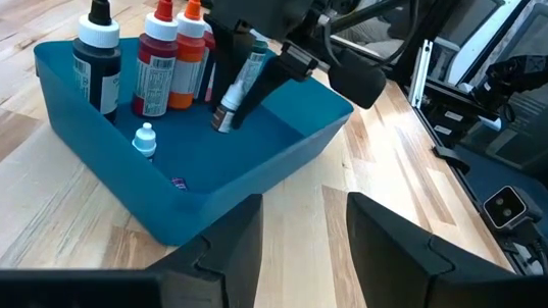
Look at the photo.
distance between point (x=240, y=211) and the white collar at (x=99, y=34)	8.6 in
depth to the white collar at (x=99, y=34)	9.5 in
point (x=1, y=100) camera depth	11.2 in
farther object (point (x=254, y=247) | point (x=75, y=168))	Point (x=75, y=168)
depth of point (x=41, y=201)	9.0 in
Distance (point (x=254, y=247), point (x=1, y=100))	12.3 in
